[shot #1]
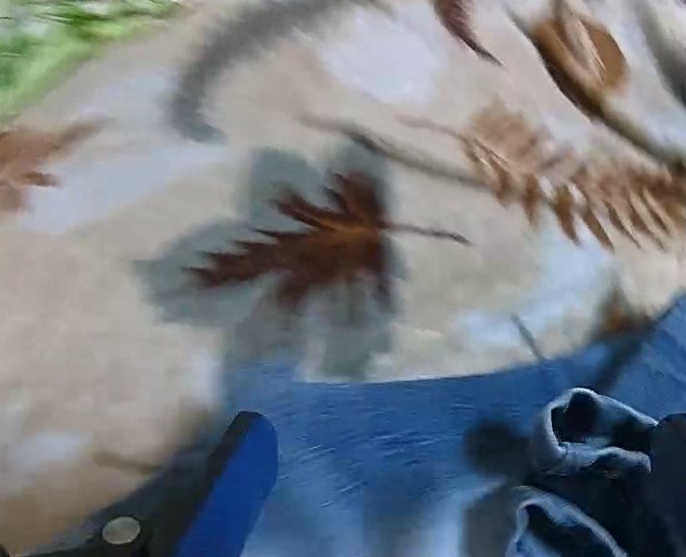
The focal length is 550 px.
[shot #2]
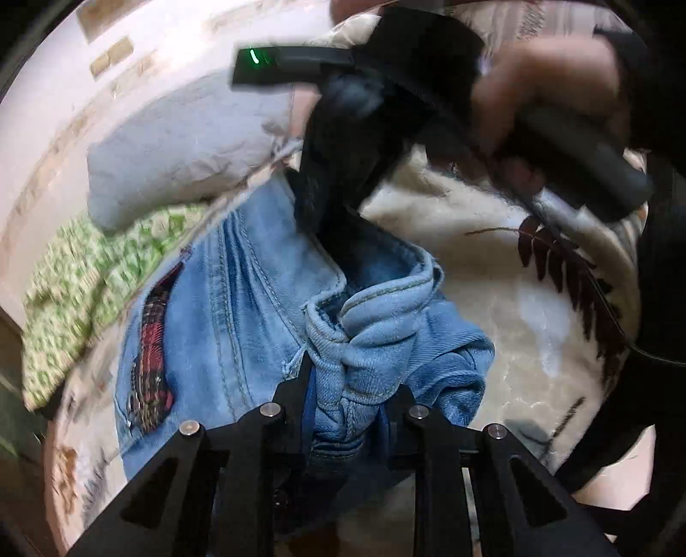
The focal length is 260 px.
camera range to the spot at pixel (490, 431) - 64 mm
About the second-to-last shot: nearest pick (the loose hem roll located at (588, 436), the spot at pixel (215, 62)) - the loose hem roll located at (588, 436)
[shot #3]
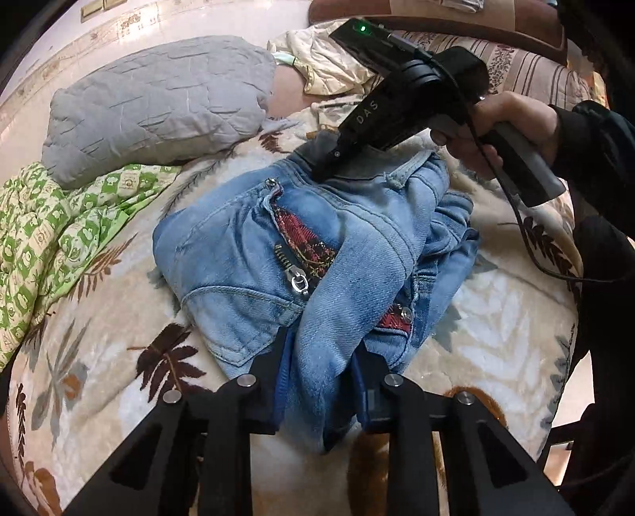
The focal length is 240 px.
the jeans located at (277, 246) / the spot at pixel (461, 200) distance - 139 mm
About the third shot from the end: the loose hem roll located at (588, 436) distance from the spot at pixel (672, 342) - 78 mm
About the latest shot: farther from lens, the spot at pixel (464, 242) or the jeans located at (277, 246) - the spot at pixel (464, 242)
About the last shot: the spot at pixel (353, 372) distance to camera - 86 mm
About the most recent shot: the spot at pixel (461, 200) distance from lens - 154 mm
